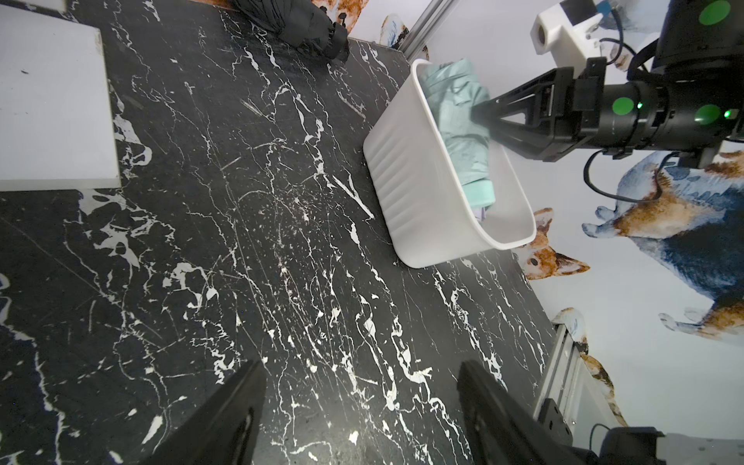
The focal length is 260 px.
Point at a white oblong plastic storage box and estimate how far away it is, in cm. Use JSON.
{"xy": [438, 233], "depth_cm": 29.7}
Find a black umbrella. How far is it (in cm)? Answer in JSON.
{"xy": [295, 20], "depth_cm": 36.1}
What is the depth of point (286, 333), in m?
0.251
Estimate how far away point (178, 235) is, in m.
0.229
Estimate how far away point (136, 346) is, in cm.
19.0
